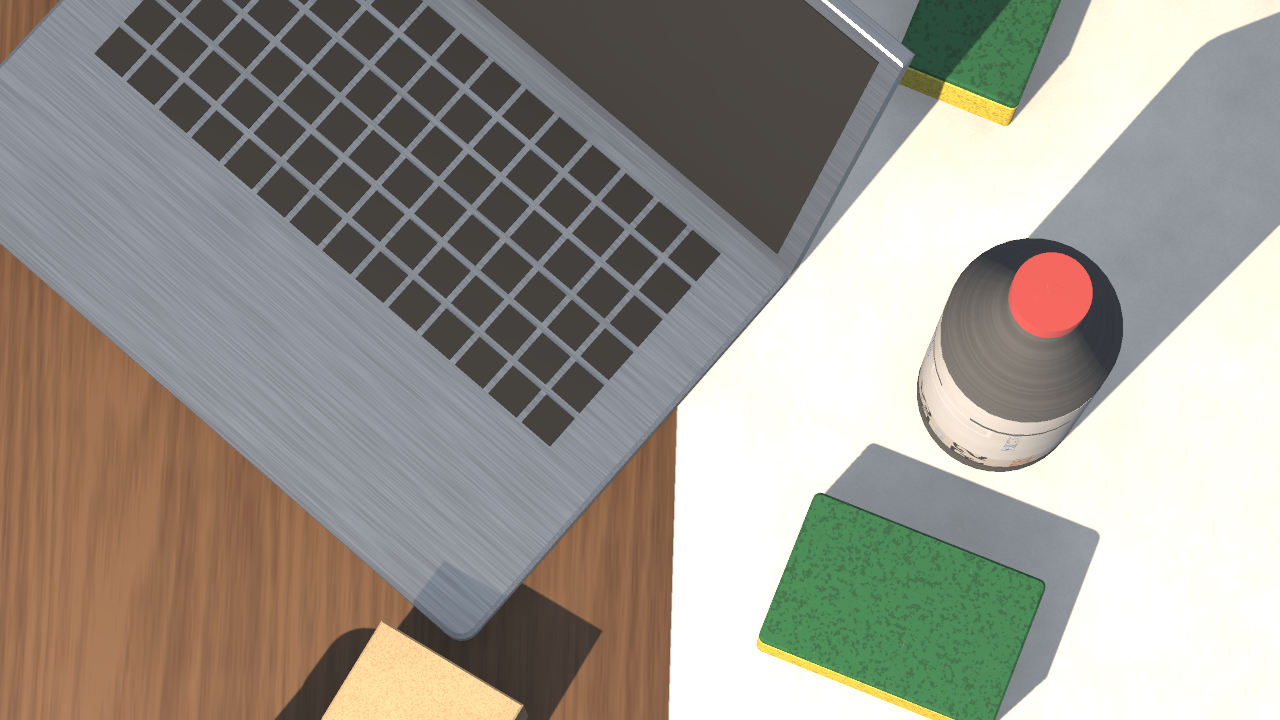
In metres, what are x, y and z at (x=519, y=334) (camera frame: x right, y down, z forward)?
(-0.051, -0.011, 1.534)

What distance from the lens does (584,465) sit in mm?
1524

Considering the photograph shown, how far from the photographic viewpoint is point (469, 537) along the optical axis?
1.519m

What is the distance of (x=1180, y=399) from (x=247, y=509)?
1.321ft

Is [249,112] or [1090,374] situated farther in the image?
[249,112]

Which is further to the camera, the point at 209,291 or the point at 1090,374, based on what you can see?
the point at 209,291

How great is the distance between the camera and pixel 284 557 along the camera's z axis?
60.23 inches

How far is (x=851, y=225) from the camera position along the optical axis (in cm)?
155.6

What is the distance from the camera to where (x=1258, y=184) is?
155.8cm

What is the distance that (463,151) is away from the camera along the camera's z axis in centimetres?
154.9

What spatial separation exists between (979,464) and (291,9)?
0.357m

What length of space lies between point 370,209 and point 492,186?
5.3 centimetres

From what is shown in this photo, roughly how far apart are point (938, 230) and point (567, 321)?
0.546 ft

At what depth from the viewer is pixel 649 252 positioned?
154.0 cm

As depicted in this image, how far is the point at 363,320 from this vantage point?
1.536m

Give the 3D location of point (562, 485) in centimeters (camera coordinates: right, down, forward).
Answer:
(-3.3, 5.3, 152.3)
